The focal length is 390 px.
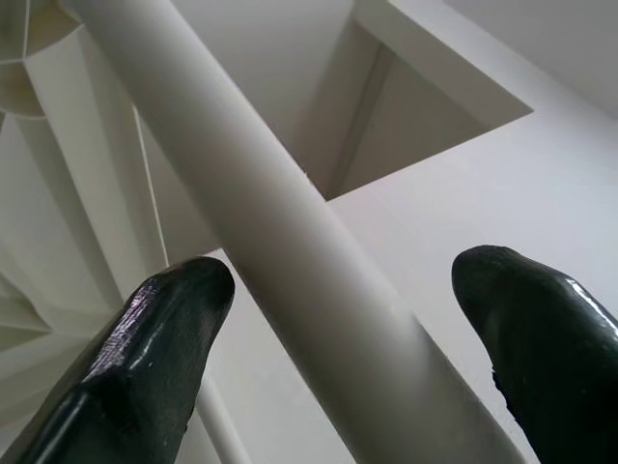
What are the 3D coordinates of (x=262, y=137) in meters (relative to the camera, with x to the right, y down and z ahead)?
(-0.012, -0.024, 0.103)

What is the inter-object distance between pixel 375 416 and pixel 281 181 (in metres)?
0.056

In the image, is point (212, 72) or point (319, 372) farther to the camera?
point (212, 72)

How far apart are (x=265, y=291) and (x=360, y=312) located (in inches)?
0.84

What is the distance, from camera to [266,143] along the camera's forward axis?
0.338 ft

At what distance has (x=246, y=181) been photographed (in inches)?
3.75

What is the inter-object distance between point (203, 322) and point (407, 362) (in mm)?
44

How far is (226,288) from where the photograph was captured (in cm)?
9.2

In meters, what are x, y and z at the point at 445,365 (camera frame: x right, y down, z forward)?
(0.030, 0.030, 0.085)

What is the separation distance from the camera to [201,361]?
0.281ft

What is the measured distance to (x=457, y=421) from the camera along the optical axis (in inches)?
2.91

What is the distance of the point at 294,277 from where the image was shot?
85mm

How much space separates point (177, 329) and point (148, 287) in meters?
0.010

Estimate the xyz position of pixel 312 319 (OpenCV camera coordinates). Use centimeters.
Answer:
(0.1, 1.9, 8.1)

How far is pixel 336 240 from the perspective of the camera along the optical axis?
0.093 metres

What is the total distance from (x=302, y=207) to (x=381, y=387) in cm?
4.4

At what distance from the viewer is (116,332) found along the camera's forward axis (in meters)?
0.063

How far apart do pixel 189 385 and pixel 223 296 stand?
0.069ft

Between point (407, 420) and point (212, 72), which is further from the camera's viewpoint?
point (212, 72)

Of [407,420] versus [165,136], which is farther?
[165,136]

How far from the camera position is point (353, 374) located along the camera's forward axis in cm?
7.7
